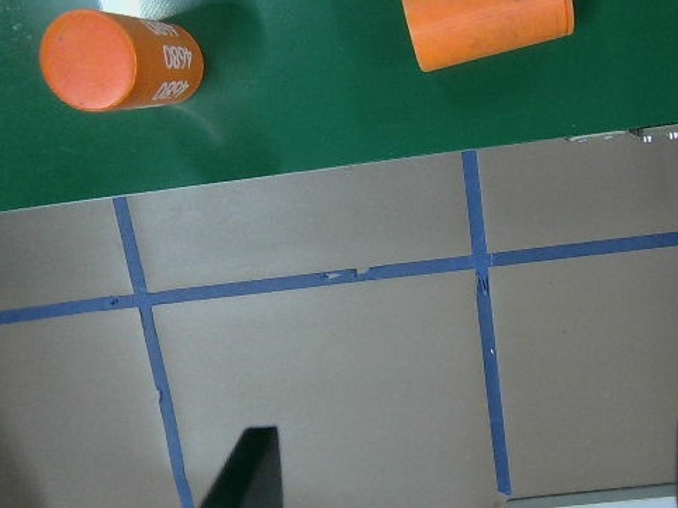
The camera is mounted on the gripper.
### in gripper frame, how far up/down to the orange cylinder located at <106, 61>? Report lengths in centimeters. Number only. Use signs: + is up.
+10.5

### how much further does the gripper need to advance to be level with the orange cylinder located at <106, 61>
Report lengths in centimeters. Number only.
14.4

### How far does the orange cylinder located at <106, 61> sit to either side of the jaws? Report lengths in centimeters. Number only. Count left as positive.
+15.6

